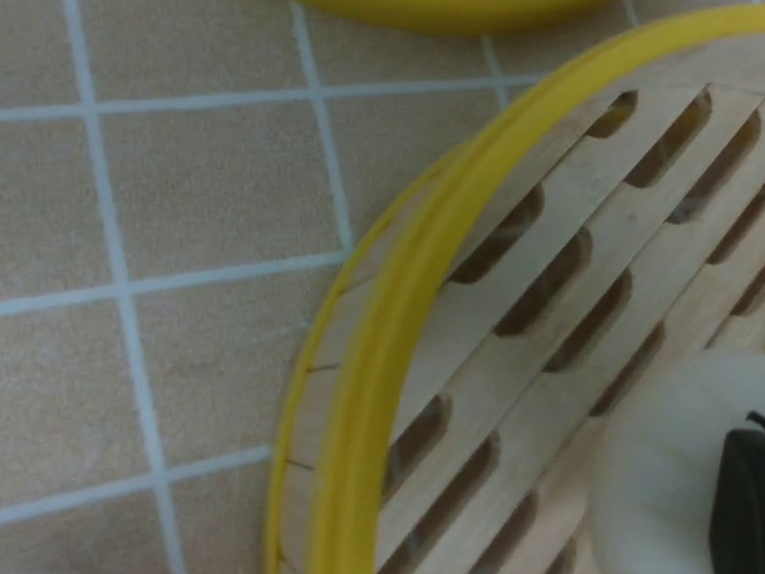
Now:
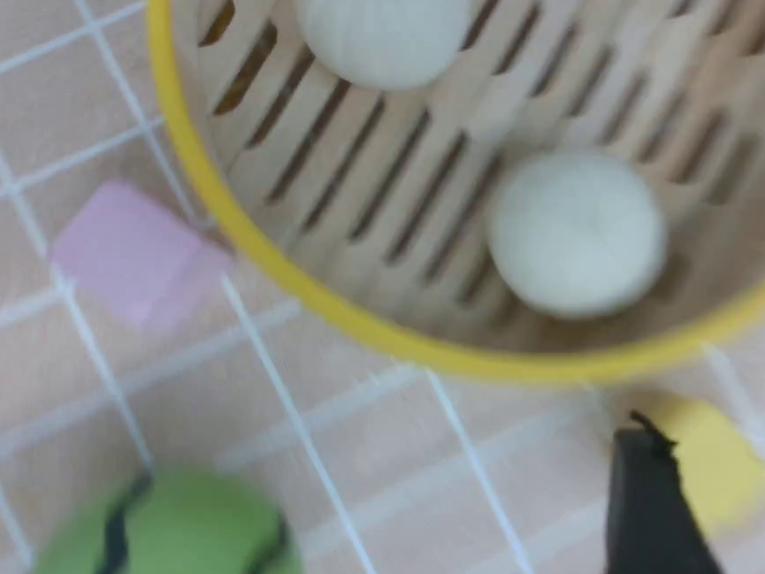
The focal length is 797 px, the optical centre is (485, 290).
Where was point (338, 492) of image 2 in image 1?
out of view
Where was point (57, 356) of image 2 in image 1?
out of view
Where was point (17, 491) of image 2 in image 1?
out of view
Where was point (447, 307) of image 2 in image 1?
out of view
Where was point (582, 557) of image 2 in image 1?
out of view
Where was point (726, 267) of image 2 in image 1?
out of view
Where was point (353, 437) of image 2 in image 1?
out of view
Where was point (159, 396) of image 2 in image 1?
out of view
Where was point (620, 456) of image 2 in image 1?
on the gripper
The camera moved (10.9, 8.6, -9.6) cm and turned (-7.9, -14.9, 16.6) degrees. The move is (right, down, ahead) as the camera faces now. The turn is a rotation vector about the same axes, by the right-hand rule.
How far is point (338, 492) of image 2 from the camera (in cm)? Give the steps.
Same point in image 1: out of view, so can't triangulate
Estimated depth ~ 27.9 cm
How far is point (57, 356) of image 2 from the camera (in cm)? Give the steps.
Same point in image 1: out of view, so can't triangulate
Estimated depth ~ 27.1 cm
